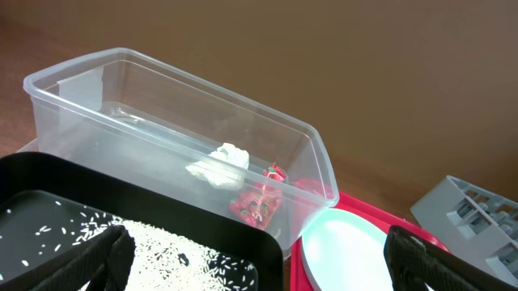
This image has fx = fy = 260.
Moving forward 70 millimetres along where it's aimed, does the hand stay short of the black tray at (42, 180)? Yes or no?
Yes
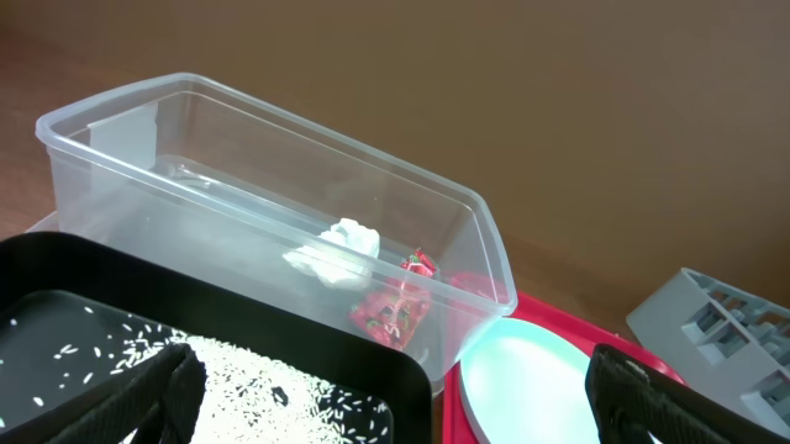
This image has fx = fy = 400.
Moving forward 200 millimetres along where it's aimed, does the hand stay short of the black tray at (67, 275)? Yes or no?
No
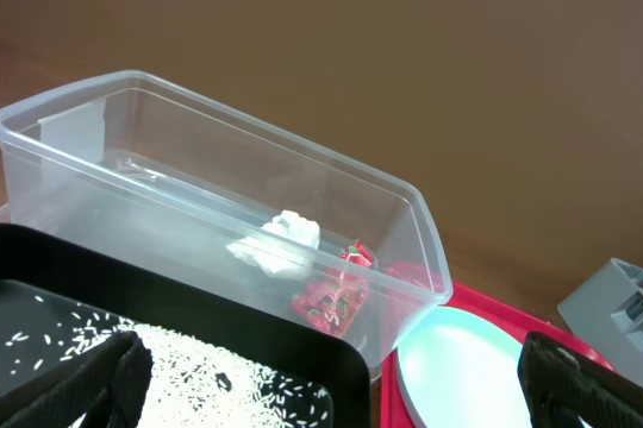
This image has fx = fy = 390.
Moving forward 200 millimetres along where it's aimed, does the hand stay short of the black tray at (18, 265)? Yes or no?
No
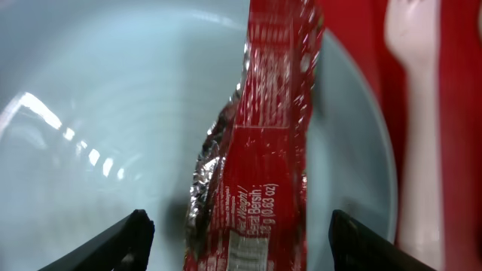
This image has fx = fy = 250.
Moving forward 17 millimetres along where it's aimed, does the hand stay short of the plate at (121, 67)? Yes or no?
Yes
